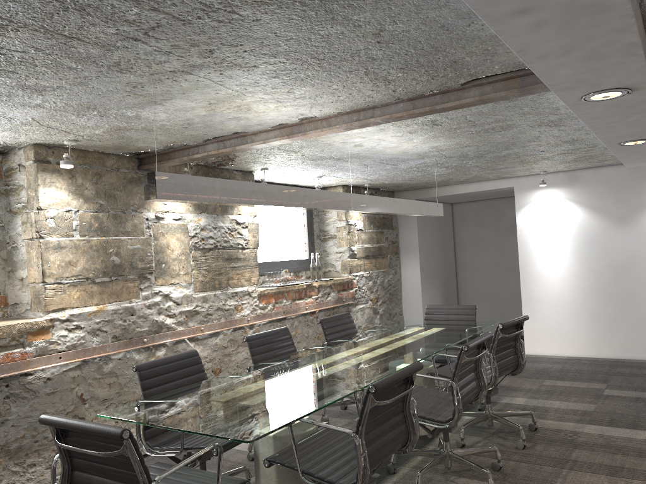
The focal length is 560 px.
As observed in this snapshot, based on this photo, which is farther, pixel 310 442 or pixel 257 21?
pixel 310 442

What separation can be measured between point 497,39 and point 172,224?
9.49 ft

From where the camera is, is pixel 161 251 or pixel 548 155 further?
pixel 548 155

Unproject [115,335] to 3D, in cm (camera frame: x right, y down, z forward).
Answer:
(-142, 64, 381)

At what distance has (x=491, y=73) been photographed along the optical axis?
8.46 ft

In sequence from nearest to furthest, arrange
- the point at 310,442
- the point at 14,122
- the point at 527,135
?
the point at 310,442 < the point at 14,122 < the point at 527,135

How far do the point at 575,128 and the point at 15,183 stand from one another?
12.5 ft

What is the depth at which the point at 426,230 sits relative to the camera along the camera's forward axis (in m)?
7.73

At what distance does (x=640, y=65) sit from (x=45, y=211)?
3.26 meters

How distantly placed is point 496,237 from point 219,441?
21.0 ft

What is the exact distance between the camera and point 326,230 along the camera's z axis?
666 centimetres

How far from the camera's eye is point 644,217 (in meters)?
6.04

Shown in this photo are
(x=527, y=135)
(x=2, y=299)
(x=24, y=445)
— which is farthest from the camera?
(x=527, y=135)

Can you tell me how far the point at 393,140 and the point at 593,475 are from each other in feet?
8.09

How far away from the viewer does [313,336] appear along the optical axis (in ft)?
19.0

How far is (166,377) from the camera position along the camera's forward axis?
3.09m

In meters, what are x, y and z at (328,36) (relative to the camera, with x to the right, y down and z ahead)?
(0.02, -0.74, 2.02)

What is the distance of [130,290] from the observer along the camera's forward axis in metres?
3.94

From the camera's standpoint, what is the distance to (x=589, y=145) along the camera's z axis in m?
4.79

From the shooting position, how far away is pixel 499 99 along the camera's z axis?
106 inches

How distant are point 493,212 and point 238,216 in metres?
4.67

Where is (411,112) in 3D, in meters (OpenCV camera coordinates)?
(0.46, -0.67, 2.90)

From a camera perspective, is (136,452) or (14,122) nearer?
(136,452)
